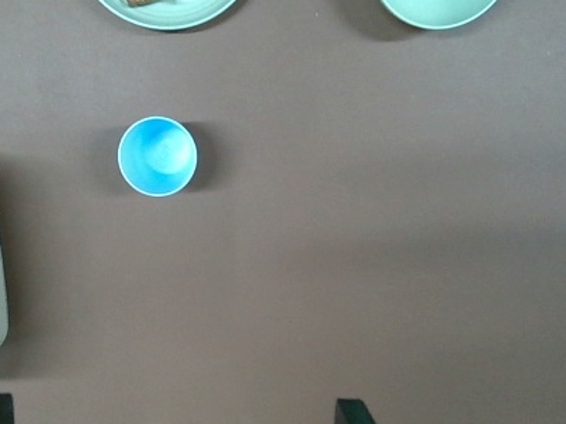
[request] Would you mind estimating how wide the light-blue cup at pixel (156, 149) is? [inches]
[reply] 3.4 in
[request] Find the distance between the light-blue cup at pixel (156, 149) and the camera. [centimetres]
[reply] 59.6 cm
